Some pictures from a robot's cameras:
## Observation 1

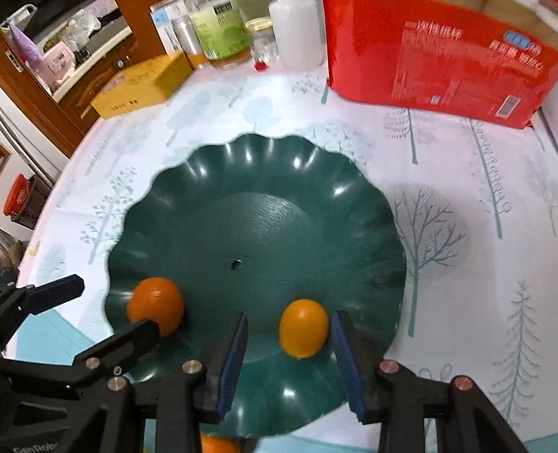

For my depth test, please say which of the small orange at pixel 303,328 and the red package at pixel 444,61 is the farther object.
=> red package
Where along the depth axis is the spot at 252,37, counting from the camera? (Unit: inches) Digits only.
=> 12.3
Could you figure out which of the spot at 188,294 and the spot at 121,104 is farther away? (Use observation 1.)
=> spot at 121,104
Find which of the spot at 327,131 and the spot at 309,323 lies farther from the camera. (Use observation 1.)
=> spot at 327,131
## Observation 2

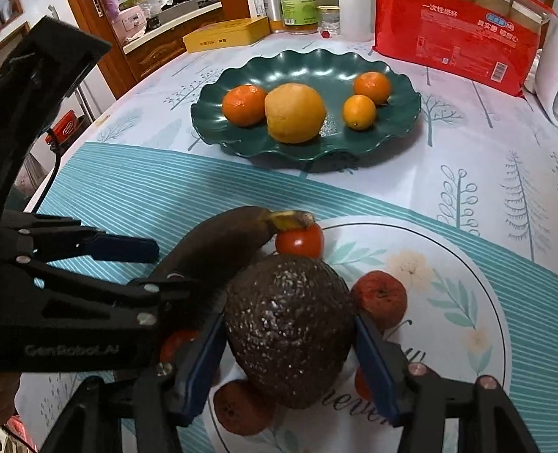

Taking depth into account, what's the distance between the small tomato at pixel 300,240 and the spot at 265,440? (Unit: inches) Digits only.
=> 4.6
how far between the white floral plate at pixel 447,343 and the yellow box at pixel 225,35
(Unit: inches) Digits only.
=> 24.1
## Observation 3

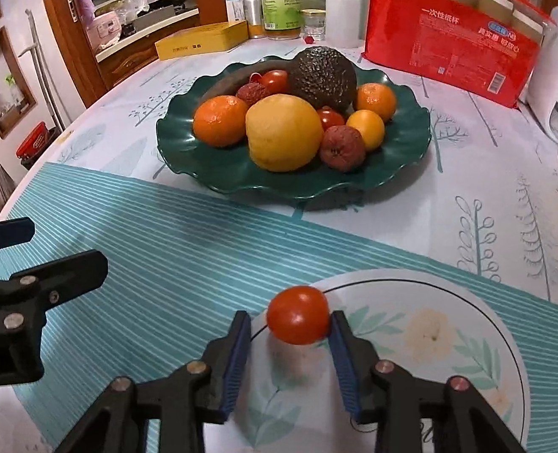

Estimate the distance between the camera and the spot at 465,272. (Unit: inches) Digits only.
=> 5.1
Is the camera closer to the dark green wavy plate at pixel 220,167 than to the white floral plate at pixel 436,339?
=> no
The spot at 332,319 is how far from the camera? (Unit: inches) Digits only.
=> 4.2
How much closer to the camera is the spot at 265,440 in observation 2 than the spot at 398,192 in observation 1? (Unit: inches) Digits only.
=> 3.8
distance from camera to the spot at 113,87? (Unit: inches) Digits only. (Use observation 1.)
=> 13.7
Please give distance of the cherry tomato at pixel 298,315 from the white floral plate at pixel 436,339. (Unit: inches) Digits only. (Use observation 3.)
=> 3.1
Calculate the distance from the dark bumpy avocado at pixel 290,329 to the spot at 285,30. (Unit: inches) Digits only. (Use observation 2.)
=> 24.4
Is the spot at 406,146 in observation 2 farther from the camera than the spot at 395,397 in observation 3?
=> yes
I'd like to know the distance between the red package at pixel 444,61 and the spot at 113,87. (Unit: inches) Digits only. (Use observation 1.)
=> 19.5
